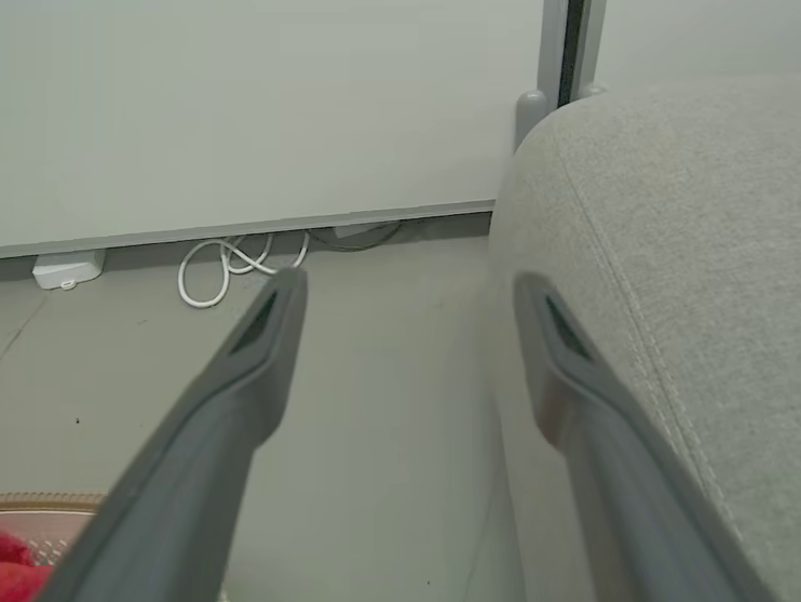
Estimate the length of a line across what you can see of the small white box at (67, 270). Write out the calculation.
Actual span: about 9.8 cm
Endpoints: (34, 274), (101, 267)
Span in the image = sqrt((101 - 34)^2 + (274 - 267)^2) = 67 px
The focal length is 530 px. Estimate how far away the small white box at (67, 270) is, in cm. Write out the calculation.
Depth = focal length * actual span / span in the image = 530 * 9.8 / 67 = 77.5 cm
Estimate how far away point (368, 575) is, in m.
0.465
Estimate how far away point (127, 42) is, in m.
0.603
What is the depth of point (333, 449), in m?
0.566
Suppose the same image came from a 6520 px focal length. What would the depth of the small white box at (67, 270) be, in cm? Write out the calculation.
Depth = focal length * actual span / span in the image = 6520 * 9.8 / 67 = 953.7 cm
